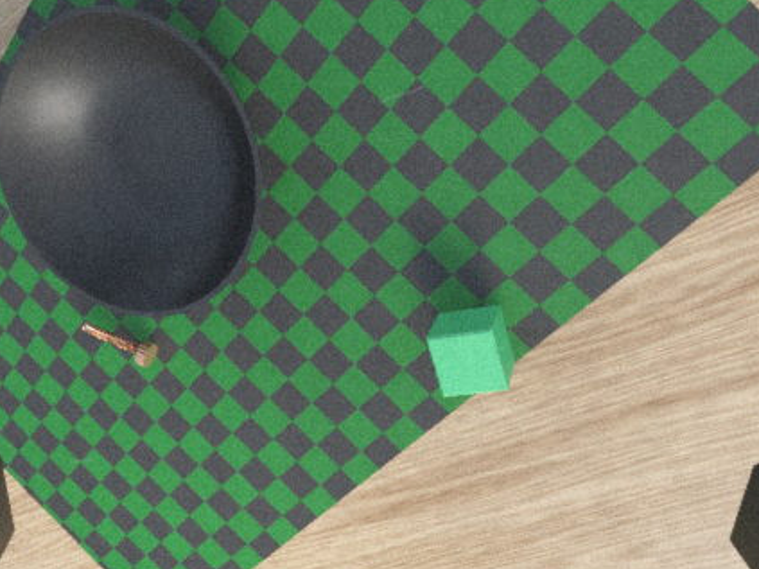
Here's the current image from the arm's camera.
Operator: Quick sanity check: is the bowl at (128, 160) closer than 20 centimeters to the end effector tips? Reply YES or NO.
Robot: NO
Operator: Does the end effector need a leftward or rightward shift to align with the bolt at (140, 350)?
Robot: left
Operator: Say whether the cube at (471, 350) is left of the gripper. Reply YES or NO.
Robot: NO
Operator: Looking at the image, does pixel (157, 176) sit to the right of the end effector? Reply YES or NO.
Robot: NO
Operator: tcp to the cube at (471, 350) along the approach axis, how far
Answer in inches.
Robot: 7.8
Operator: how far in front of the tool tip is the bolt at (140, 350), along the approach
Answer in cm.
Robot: 27.7
